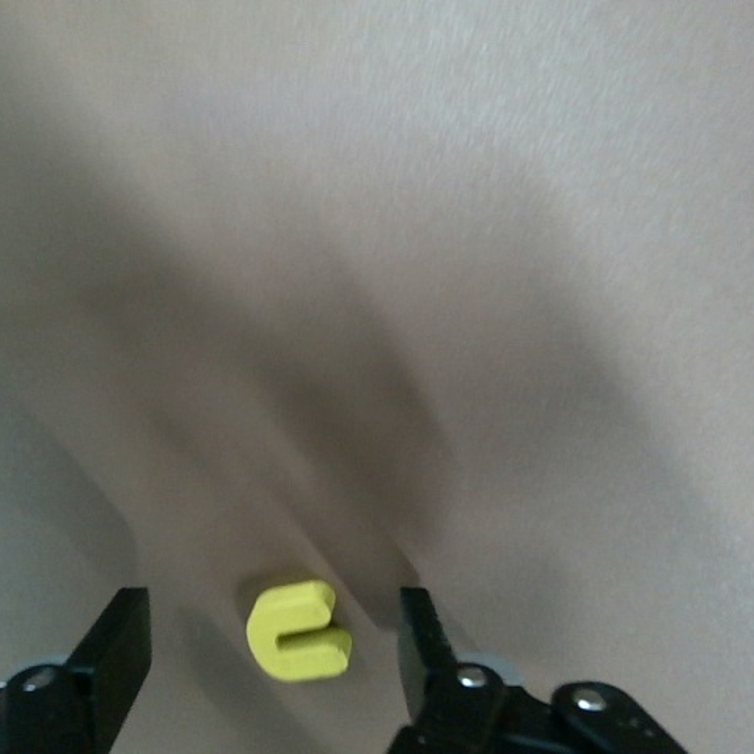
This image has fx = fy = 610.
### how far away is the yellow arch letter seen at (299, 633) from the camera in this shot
Approx. 16.1 cm

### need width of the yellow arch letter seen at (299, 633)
Approx. 2.4 cm

